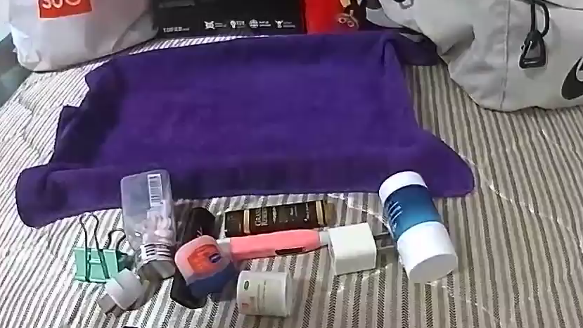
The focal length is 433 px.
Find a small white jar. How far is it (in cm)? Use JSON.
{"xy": [265, 293], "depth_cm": 25.7}
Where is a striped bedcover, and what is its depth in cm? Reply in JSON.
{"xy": [577, 219], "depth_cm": 32.2}
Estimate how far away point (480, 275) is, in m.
0.29
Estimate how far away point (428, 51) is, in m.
0.46
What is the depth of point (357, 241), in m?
0.28
